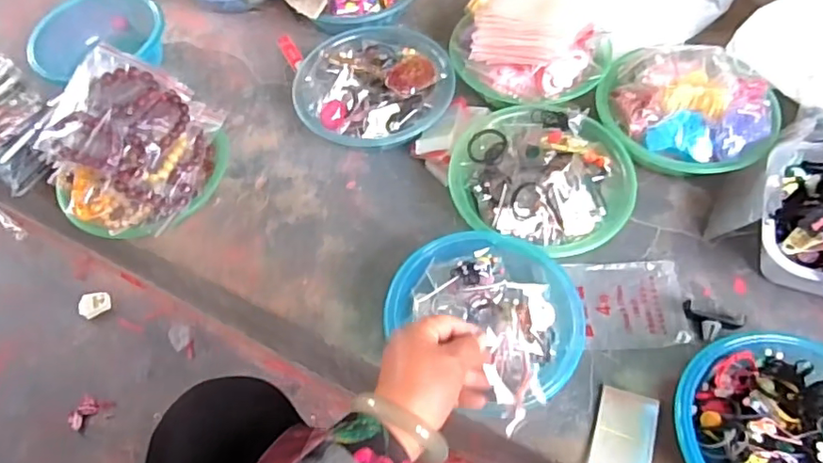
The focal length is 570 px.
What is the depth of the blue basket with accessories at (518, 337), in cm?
69.0
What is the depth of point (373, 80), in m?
0.836
